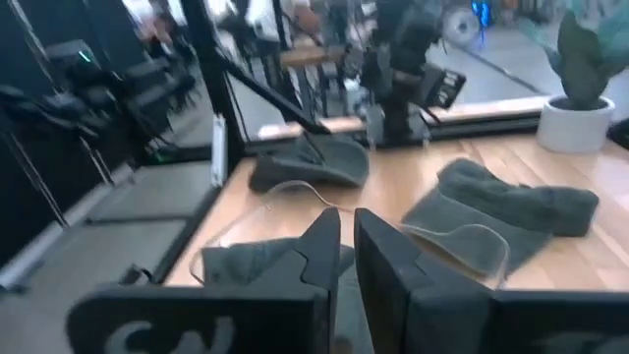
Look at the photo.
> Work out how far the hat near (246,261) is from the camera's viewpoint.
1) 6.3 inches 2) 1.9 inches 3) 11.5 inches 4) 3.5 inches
3
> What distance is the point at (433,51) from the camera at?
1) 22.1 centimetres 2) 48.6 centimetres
2
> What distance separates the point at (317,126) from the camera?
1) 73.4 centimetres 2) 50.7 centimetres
1
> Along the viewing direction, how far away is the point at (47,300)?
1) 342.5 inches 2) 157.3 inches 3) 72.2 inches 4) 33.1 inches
3
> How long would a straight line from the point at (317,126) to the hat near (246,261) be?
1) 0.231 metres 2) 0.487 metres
2
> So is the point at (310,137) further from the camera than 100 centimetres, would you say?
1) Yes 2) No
2
